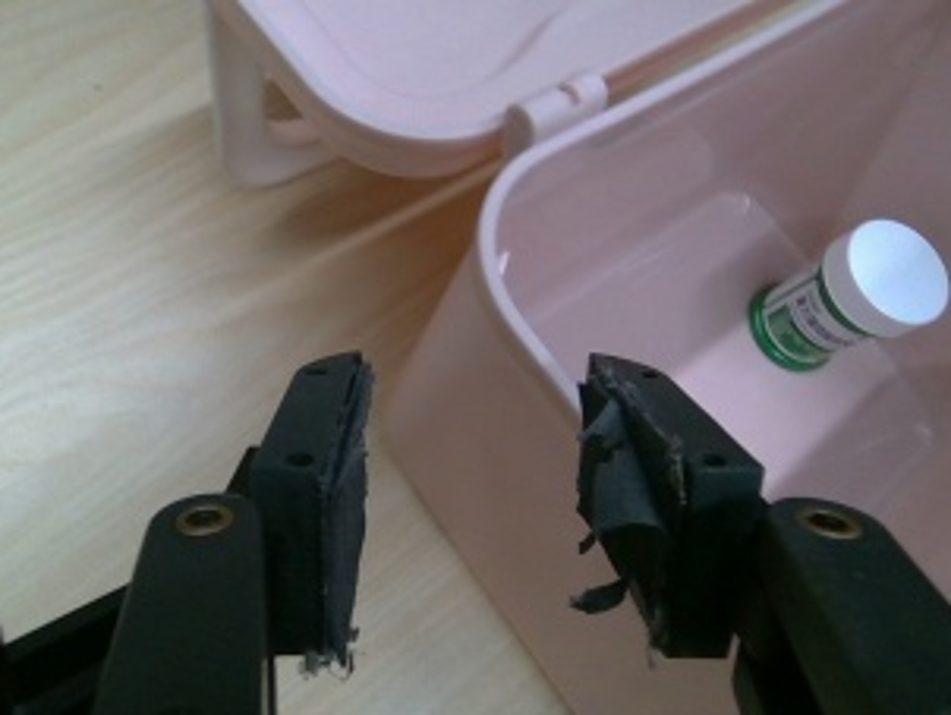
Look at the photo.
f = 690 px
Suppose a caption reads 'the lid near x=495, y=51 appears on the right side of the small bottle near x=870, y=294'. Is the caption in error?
yes
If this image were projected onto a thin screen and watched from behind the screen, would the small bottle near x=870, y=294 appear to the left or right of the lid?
left
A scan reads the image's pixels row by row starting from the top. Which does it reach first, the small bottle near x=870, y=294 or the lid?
the lid
